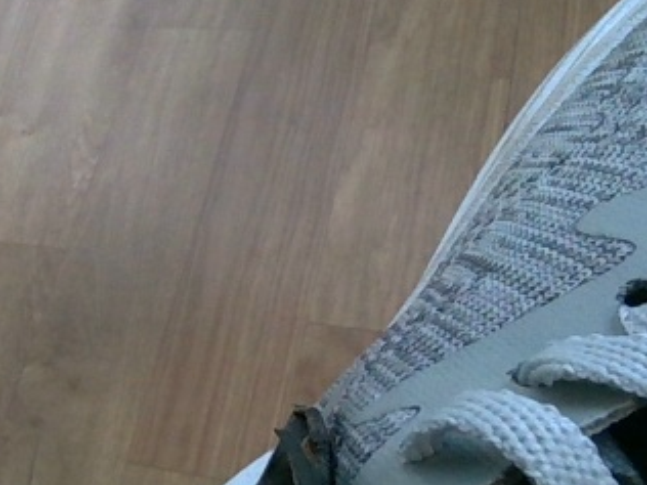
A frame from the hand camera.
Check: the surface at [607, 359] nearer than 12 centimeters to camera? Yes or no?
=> yes
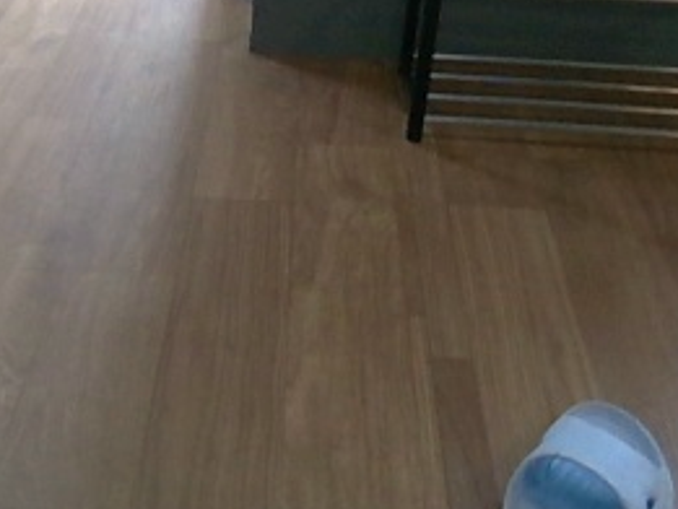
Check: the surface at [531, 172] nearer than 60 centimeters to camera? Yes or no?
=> no
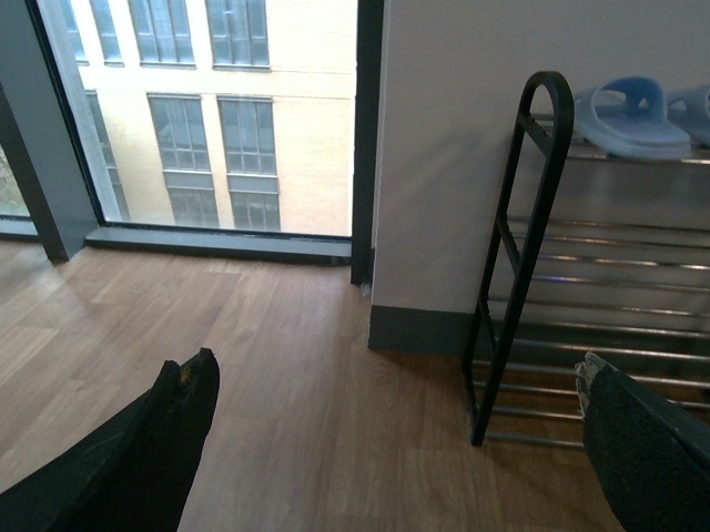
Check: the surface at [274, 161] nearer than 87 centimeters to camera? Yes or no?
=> no
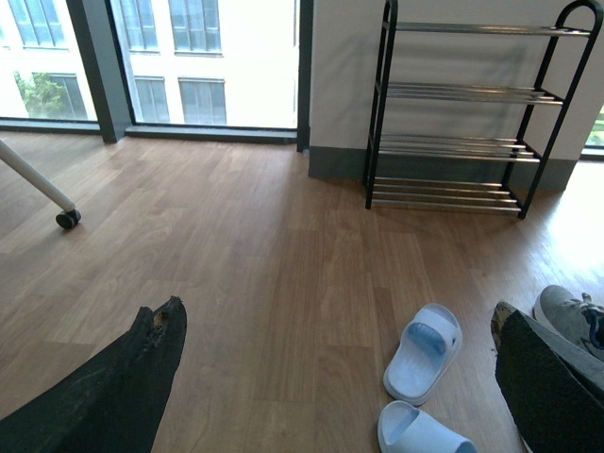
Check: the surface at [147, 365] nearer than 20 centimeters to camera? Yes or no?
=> yes
